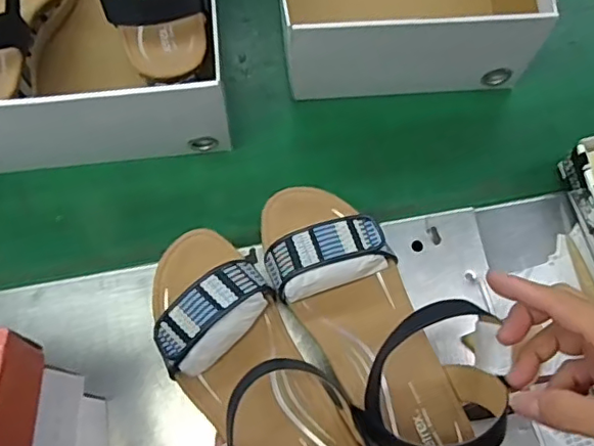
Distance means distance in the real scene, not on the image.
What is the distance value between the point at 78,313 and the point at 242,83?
0.255 m

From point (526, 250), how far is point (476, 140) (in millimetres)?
115

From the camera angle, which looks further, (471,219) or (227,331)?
(471,219)

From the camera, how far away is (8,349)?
252mm

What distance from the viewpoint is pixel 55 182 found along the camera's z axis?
51.0cm

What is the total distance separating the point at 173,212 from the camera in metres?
0.511

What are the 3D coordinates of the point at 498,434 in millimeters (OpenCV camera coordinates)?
(117, 123, 330)

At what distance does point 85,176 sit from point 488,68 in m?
0.371

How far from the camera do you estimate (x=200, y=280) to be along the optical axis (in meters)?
0.405

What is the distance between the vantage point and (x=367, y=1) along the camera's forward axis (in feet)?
2.372

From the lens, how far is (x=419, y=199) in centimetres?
50.5

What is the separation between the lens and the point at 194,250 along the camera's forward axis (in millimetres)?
438

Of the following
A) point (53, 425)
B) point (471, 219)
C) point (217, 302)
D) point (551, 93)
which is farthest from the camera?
point (551, 93)

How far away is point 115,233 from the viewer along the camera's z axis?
49.9 centimetres

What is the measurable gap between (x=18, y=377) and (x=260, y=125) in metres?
0.340

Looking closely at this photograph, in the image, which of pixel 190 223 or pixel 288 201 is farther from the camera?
pixel 190 223

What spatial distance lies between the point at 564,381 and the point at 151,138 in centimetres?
37.3

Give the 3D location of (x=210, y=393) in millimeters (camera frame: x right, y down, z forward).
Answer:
(-61, 119, 407)

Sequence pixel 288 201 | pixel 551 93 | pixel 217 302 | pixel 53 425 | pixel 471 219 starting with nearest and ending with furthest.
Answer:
1. pixel 53 425
2. pixel 217 302
3. pixel 288 201
4. pixel 471 219
5. pixel 551 93

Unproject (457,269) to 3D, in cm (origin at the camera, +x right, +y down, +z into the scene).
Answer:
(13.4, 3.9, 48.0)

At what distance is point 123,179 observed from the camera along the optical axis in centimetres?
51.7

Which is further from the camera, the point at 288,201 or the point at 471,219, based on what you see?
the point at 471,219

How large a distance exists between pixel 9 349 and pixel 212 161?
0.992 ft
